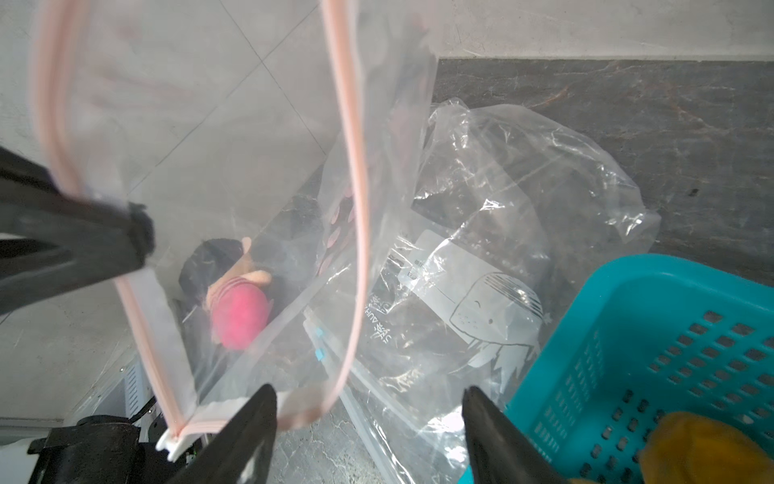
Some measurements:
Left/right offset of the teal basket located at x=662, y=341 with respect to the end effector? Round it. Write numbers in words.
Right by eighteen centimetres
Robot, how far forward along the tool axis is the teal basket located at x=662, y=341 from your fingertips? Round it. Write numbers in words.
Seven centimetres
